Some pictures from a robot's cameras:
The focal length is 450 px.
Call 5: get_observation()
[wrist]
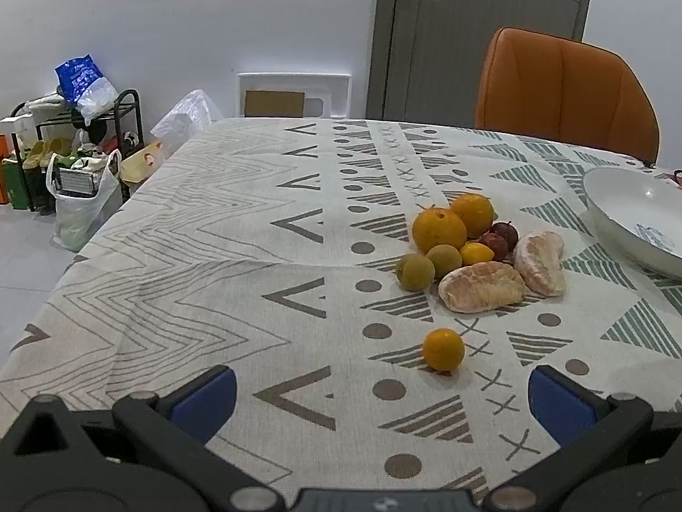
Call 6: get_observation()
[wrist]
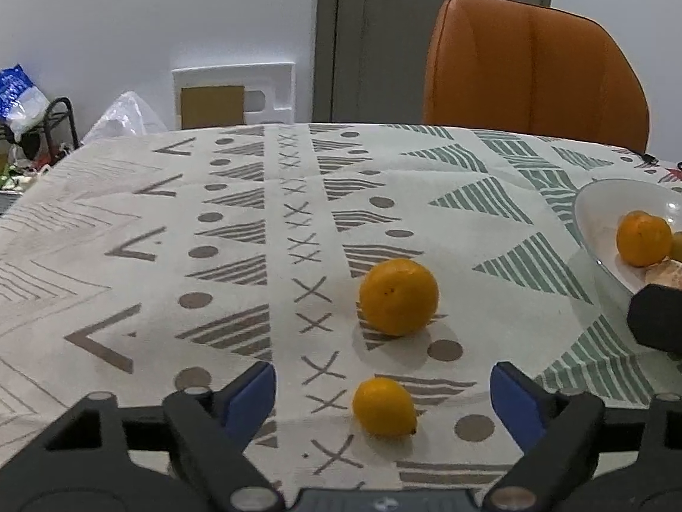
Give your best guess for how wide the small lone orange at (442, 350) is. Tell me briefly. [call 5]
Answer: I'd estimate 25 millimeters.
